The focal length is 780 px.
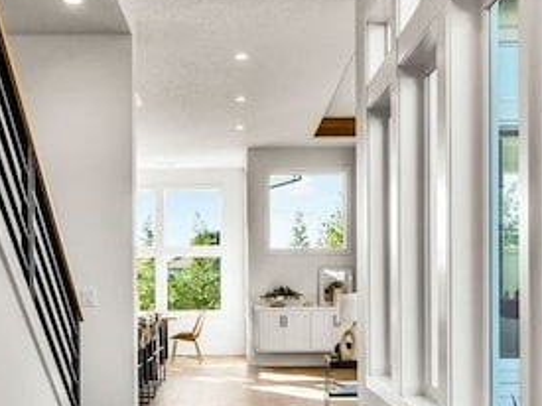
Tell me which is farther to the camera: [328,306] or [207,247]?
[207,247]

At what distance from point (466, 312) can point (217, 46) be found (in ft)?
12.5

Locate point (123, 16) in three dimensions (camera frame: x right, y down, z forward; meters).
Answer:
(-0.90, -1.12, 4.86)

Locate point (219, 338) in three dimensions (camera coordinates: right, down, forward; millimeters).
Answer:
(-829, 2185, 12502)

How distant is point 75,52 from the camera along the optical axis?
17.0 feet

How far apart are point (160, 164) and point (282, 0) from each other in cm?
734

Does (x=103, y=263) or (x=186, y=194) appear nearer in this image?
(x=103, y=263)

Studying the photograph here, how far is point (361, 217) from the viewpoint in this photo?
4885mm

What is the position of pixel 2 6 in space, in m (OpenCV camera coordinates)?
(-1.55, -1.13, 4.62)

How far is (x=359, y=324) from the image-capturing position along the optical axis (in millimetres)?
4968

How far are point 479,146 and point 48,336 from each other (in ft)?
6.32

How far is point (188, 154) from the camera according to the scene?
11.4 metres

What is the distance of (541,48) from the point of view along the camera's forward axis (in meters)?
2.08

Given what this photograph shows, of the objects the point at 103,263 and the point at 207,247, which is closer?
the point at 103,263

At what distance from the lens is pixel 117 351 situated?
16.6 ft

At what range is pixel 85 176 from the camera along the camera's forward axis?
514cm

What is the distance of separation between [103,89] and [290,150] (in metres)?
6.03

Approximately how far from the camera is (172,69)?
22.4 ft

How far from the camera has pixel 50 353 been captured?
2.97 m

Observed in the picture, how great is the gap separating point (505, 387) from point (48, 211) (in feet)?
6.43

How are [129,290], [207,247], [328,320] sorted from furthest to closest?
[207,247] > [328,320] > [129,290]

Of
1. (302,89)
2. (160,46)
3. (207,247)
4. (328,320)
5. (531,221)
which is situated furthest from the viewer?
(207,247)

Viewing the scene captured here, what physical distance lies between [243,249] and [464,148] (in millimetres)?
9873
